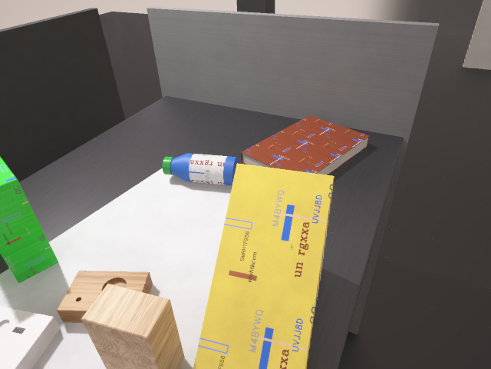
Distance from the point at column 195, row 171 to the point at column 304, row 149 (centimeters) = 19.9
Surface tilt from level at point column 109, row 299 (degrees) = 0
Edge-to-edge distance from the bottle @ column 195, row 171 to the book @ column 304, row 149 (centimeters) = 3.2
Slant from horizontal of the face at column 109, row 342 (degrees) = 90
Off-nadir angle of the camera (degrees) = 54
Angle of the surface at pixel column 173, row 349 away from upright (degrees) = 0
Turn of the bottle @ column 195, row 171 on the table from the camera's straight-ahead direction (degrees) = 77
